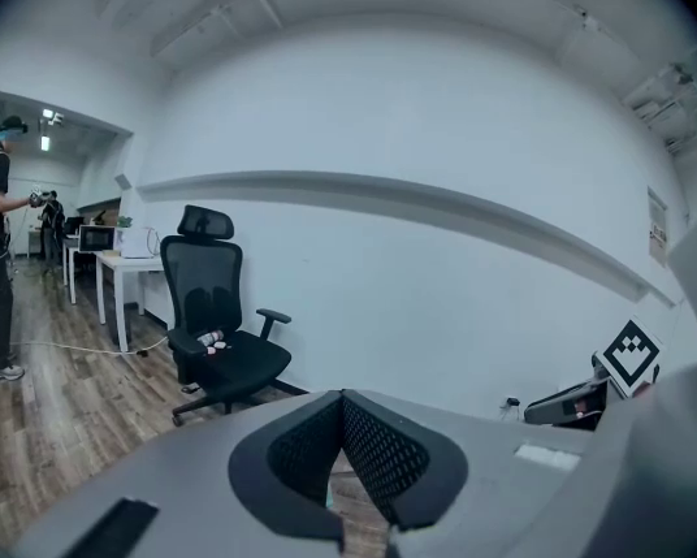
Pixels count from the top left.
How much is the distance from the spot at [445, 401] to the spot at [263, 265]?
1. 151.3cm
2. 230.3cm
1. 151.3cm
depth from camera for the spot at [445, 401]
1. 74.9cm
2. 219.5cm
3. 153.4cm
4. 107.2cm
4. 107.2cm
Which is the far one, the spot at [263, 265] or the spot at [399, 271]?
1. the spot at [263, 265]
2. the spot at [399, 271]
1. the spot at [263, 265]
Please tell me the depth of the spot at [406, 281] as seen from the camera.
1. 108.0cm
2. 65.3cm
1. 108.0cm
Determine whether the spot at [297, 306] is located at a distance greater than 100cm from the camera.
1. No
2. Yes
2. Yes
